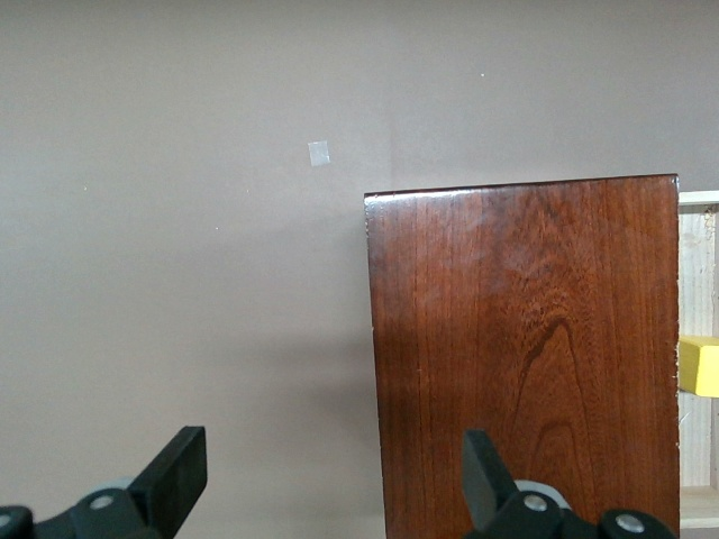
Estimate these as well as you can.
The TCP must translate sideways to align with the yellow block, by 13 inches to the right.
